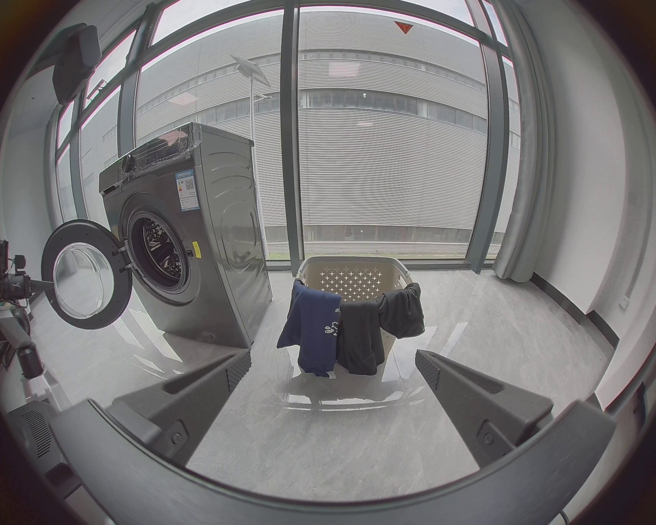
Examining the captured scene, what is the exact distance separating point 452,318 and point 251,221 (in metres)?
1.13

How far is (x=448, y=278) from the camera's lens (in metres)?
1.19

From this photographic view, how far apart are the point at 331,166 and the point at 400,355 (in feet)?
3.68

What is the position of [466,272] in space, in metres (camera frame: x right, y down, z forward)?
(1.151, 0.089, 1.257)

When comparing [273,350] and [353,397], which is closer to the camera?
[353,397]

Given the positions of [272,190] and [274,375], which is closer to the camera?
[274,375]

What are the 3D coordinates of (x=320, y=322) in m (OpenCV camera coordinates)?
(-0.024, 0.172, 0.493)

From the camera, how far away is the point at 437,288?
1086 mm

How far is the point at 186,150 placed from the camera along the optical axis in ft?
1.06

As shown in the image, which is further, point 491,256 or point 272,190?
point 491,256

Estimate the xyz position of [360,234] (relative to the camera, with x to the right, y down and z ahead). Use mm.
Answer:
(236, -203, 1285)

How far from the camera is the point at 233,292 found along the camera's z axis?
0.58 metres

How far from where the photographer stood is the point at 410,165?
1053 mm

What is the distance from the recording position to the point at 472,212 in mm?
1184

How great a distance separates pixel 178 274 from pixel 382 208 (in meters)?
1.25

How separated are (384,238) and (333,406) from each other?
3.668 feet

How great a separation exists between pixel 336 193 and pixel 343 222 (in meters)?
0.21

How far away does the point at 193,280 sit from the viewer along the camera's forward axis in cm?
52.4

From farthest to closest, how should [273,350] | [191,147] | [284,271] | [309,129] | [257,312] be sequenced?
[284,271], [309,129], [257,312], [273,350], [191,147]

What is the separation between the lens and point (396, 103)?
859 millimetres

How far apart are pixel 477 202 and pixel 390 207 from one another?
30.63 inches

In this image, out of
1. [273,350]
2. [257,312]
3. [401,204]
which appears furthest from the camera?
[401,204]

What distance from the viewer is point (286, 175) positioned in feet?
3.10
